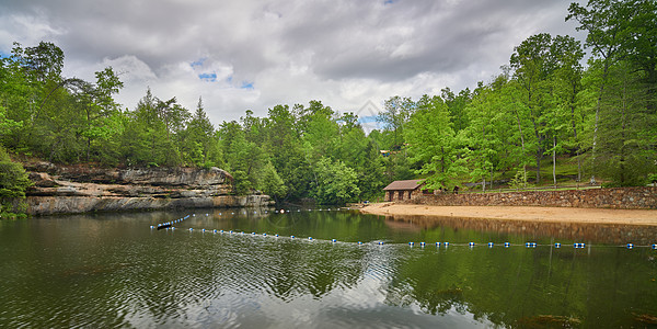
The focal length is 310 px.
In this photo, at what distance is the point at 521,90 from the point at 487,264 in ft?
141

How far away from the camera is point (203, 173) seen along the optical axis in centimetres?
6225

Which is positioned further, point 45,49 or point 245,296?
point 45,49

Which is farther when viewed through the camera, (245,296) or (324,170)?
(324,170)

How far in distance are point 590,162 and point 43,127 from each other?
68966 millimetres

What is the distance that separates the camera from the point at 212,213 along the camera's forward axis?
53125 millimetres

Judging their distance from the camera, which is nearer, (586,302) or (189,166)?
(586,302)

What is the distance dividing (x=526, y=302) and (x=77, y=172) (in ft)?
195

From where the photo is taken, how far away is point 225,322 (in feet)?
32.9

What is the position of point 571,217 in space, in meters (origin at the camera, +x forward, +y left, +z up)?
(32.38, -25.74, -5.64)

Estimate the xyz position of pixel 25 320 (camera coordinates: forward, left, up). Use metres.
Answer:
(9.93, 9.86, -5.08)

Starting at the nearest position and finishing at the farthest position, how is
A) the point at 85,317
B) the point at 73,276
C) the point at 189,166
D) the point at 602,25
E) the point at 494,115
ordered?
the point at 85,317, the point at 73,276, the point at 602,25, the point at 494,115, the point at 189,166

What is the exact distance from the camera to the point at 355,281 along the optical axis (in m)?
14.5

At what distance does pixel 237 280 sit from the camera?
14656 millimetres

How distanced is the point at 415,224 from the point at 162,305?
94.6ft

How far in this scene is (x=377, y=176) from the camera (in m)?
69.1

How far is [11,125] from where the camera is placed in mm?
39781

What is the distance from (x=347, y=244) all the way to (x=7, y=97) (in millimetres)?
55080

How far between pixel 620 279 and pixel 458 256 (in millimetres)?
7337

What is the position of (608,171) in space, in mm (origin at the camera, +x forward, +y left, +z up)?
(31656, -29037, -739)

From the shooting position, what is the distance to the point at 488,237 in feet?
82.5

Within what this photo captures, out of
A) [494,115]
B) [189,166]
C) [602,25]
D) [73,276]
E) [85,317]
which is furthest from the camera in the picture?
[189,166]

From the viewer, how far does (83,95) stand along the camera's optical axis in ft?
168
